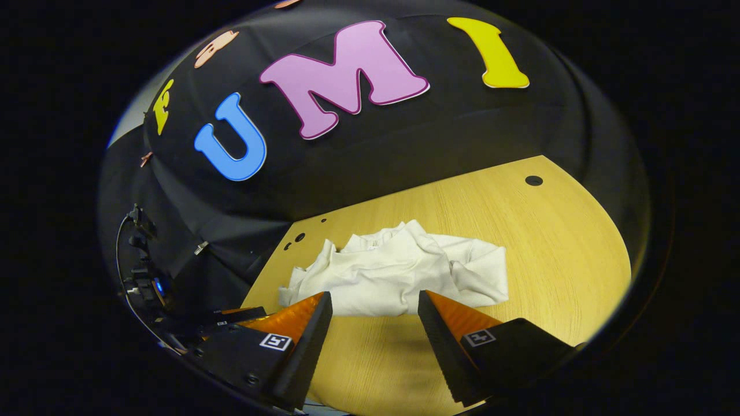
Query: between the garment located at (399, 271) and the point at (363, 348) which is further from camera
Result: The garment located at (399, 271).
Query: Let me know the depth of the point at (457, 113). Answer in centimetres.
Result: Depth: 37.7 cm.
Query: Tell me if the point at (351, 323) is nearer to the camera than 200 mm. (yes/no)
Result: No
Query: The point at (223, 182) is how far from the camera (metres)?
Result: The camera is 0.584 m from the point at (223, 182).
